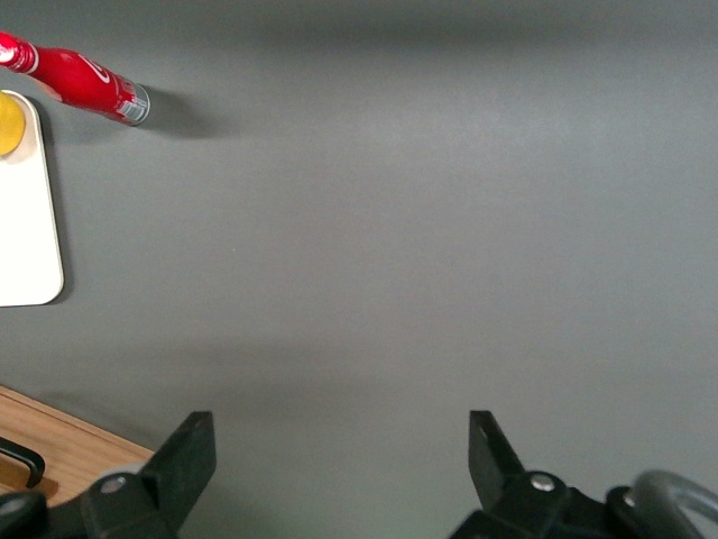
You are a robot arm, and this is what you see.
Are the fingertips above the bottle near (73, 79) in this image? No.
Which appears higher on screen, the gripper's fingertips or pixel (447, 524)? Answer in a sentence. The gripper's fingertips are higher in the picture.
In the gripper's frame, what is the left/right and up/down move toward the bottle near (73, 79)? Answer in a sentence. Go 25.9 centimetres to the left and 19.7 centimetres up.
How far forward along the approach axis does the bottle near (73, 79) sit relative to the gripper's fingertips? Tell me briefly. About 26.5 centimetres along the axis.
